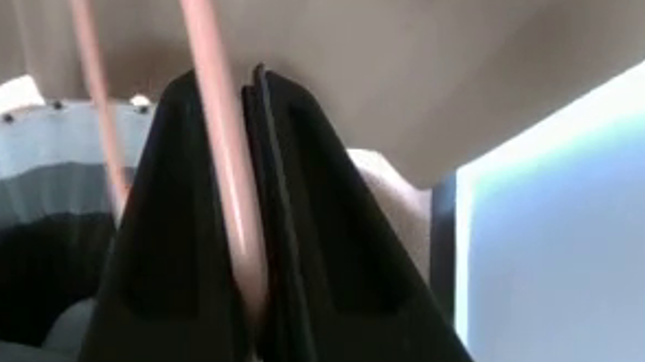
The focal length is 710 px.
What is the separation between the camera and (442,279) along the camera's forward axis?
1115mm

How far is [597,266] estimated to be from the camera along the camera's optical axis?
32.28 inches

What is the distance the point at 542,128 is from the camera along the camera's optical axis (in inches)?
35.84

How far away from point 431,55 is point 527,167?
9.54 inches

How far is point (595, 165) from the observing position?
32.49 inches

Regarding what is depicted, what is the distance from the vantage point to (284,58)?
0.770 meters

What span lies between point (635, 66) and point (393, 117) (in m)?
0.277

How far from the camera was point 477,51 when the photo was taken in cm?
75.9

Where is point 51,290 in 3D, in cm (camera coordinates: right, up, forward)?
(-34.5, -14.2, 88.1)

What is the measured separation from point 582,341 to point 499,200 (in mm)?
219

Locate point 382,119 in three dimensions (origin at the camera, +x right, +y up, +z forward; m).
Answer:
(0.073, 0.080, 0.943)

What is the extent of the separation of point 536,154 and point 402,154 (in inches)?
7.60

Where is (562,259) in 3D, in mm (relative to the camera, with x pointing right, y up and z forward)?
(262, -86, 873)

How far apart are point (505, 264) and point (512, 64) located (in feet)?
0.996

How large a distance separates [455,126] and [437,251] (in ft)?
0.859

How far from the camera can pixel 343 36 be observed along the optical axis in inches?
28.51

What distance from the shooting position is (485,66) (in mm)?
791

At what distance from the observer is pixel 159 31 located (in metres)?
0.723
